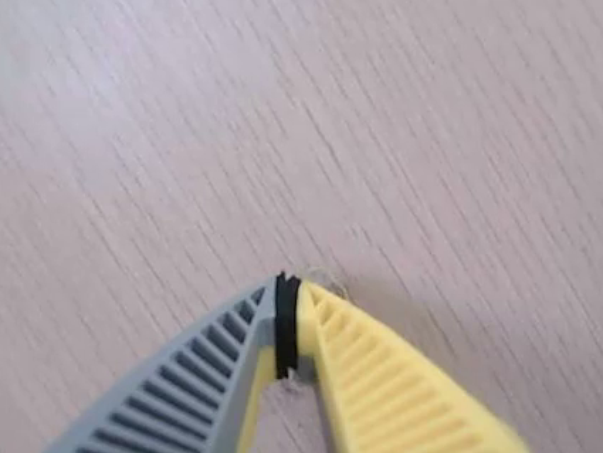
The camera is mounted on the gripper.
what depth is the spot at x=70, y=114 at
14.0 cm.
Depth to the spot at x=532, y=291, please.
13.1 cm.
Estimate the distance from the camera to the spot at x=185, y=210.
14.0 cm.
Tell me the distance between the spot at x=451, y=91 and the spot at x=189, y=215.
6.1 cm.
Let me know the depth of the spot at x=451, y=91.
12.7 cm.
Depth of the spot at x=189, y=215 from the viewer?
14.0 cm.
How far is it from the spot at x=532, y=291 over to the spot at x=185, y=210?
7.5 cm.
